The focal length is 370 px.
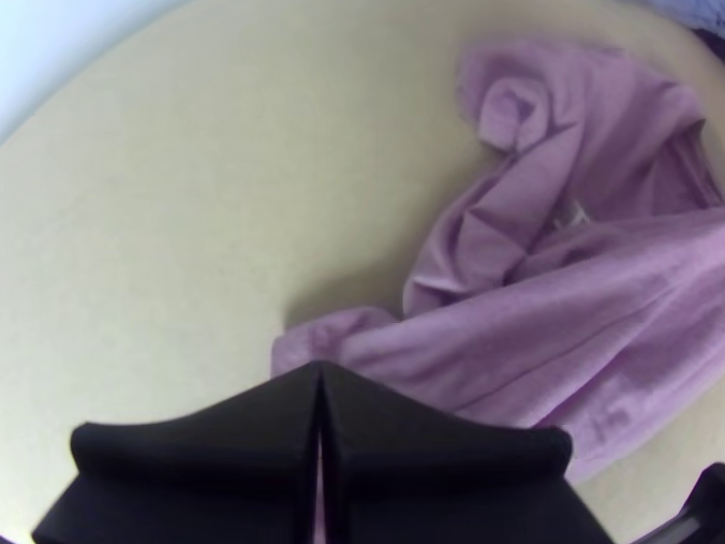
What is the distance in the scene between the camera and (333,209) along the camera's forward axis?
7.76 inches

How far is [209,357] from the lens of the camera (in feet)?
0.592

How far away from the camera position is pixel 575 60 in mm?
198

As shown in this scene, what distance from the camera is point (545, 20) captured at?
23.5 cm

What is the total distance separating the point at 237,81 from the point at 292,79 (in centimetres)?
3.8

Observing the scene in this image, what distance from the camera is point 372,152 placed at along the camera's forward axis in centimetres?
20.4

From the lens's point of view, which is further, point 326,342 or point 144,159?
point 144,159

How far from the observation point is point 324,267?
7.51 inches

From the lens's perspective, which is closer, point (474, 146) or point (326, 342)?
point (326, 342)

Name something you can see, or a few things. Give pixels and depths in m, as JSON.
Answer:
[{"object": "shirt", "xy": [515, 343], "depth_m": 0.146}]

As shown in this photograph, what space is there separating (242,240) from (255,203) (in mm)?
23

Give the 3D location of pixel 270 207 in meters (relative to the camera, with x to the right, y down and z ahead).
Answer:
(-0.050, -0.036, 0.197)

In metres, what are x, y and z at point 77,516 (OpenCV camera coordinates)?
(-0.032, 0.029, 0.026)

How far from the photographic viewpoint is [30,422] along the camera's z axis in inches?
6.54

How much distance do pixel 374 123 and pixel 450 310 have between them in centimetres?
12.2

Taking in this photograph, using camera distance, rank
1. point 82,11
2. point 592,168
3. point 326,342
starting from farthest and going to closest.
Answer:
point 82,11 > point 592,168 > point 326,342

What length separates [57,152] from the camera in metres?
0.207

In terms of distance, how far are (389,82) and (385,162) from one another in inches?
2.41
